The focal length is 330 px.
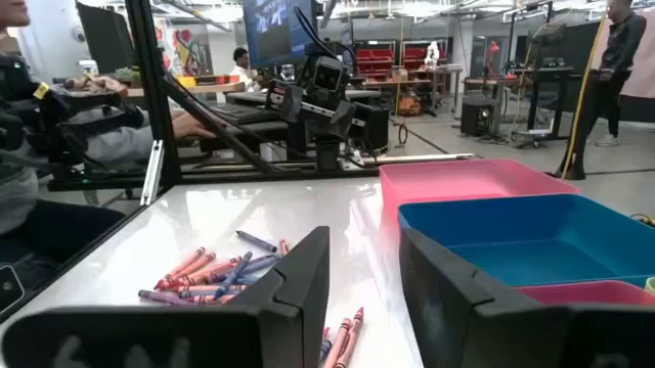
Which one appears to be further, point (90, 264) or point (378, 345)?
point (90, 264)

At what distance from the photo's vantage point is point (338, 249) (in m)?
0.357

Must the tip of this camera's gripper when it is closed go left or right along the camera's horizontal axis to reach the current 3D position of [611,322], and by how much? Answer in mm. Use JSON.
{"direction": "right", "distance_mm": 21}

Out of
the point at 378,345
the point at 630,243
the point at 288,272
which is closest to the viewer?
the point at 288,272

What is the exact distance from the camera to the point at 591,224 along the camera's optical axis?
36.6cm

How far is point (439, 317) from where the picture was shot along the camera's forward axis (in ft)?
0.251

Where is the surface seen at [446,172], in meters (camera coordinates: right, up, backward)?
(0.187, 0.021, -0.531)

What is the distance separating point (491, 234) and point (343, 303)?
0.204 m

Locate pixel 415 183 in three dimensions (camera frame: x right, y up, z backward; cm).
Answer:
(13.3, 0.3, -52.0)

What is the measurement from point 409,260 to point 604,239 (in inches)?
14.76

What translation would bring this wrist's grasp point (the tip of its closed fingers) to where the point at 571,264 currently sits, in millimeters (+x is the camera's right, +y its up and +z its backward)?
(240, -64, -231)

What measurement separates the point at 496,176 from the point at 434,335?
508 millimetres

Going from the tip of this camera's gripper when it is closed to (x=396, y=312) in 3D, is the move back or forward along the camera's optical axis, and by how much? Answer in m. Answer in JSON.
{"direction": "forward", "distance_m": 0.163}

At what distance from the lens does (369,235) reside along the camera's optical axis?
0.386 m

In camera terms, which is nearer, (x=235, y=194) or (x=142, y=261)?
(x=142, y=261)

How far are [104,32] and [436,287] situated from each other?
1.541 m

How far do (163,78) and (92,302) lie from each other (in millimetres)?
381

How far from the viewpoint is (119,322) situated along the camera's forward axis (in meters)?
0.035

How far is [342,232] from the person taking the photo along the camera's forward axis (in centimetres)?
39.2

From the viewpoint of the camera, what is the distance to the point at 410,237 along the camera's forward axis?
0.309 ft

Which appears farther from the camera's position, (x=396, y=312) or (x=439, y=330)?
(x=396, y=312)

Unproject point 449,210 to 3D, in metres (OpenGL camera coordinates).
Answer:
(0.134, -0.028, -0.369)

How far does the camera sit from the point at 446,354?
7.4 centimetres

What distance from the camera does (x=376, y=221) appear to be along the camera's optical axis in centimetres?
41.7

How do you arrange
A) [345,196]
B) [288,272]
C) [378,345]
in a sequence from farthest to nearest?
1. [345,196]
2. [378,345]
3. [288,272]

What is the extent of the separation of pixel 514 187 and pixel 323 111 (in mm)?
317

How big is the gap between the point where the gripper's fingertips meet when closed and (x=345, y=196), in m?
0.375
